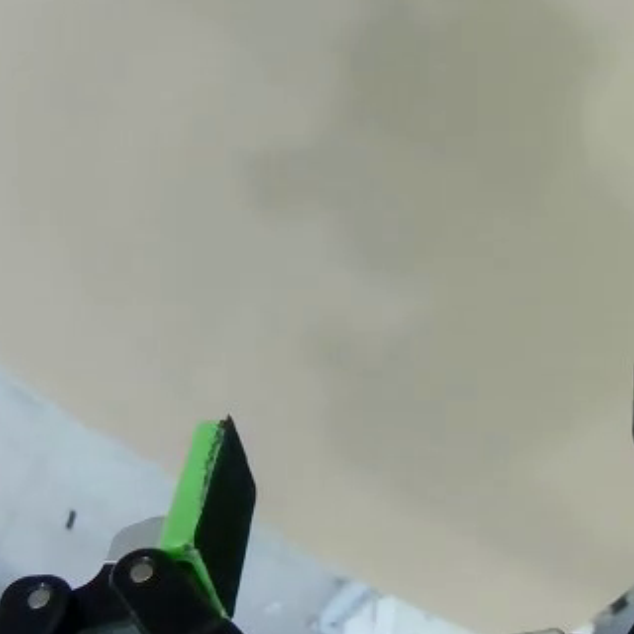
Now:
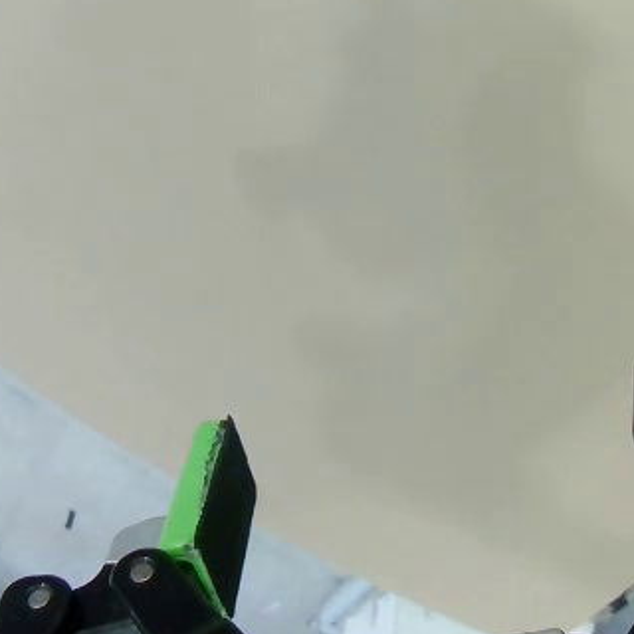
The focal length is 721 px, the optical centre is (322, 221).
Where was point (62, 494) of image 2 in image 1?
[62, 494]
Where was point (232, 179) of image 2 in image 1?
[231, 179]
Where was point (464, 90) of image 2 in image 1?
[464, 90]
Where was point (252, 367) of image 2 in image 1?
[251, 368]
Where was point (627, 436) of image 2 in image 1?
[627, 437]
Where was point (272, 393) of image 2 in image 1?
[271, 394]
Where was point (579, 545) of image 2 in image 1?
[579, 548]
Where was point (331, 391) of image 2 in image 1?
[330, 392]
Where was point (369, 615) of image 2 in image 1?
[369, 616]
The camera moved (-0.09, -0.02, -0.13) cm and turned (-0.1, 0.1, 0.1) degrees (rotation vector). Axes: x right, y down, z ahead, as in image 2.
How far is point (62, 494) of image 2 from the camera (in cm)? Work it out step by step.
In image 1: (62, 494)
Lens distortion: too large to triangulate
Depth by eye ≈ 178.8 cm
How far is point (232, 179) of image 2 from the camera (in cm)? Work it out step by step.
In image 1: (231, 179)
Lens distortion: small
Without the rotation = (231, 179) rotated by (0.1, -0.1, -0.1) degrees = (230, 178)
Parallax in x = 230 - 232 = -2 px, too small to triangulate
Depth by eye ≈ 37.0 cm
